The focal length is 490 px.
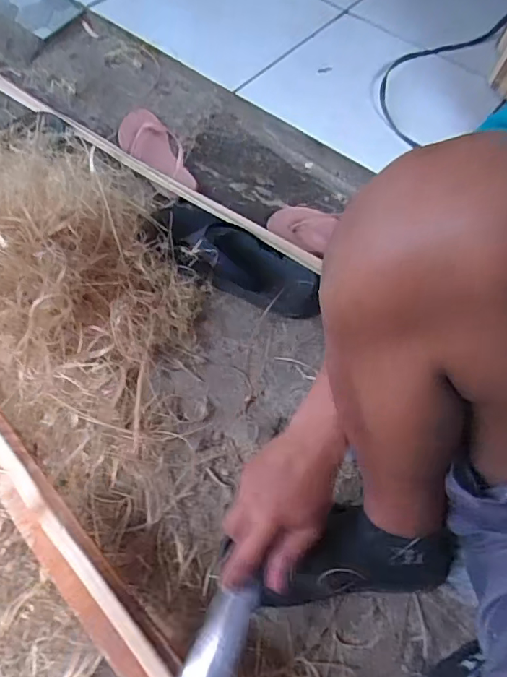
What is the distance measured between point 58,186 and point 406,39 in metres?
0.920

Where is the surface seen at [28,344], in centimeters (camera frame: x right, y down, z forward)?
(-29.6, 0.7, 63.5)

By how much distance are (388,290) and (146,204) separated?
64.5 cm

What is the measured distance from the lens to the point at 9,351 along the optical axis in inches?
24.90

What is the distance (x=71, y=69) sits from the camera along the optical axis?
0.964 m

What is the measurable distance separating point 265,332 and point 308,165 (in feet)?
1.158

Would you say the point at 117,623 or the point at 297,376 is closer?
the point at 117,623

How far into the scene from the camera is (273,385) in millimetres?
700

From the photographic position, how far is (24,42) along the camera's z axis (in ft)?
3.155

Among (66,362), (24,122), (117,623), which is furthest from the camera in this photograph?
(24,122)

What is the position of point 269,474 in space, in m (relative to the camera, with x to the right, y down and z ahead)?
(0.015, 0.130, 0.483)

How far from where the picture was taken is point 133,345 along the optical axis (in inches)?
25.33

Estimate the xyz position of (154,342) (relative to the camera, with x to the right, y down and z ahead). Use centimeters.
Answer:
(-13.4, 0.4, 66.5)

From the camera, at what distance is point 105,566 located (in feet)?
1.660

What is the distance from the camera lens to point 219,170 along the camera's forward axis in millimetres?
874

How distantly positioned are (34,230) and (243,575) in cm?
49.0

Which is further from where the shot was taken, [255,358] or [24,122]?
[24,122]

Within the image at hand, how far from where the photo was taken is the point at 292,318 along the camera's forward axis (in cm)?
74.5

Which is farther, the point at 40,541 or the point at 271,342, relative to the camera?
the point at 271,342

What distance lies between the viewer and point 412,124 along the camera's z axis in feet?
3.359

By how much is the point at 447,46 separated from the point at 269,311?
2.567ft

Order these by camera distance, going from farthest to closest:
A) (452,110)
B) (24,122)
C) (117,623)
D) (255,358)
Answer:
1. (452,110)
2. (24,122)
3. (255,358)
4. (117,623)

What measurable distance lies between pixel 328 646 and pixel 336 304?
18.29 inches
